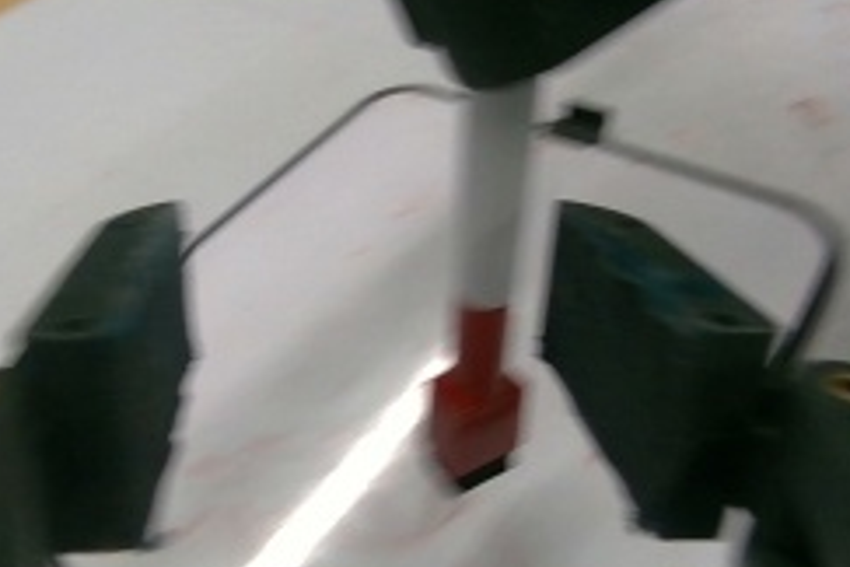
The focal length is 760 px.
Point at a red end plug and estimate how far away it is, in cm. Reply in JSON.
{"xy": [473, 393], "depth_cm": 12.9}
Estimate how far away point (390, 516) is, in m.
0.169
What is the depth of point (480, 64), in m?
0.084
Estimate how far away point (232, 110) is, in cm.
29.4
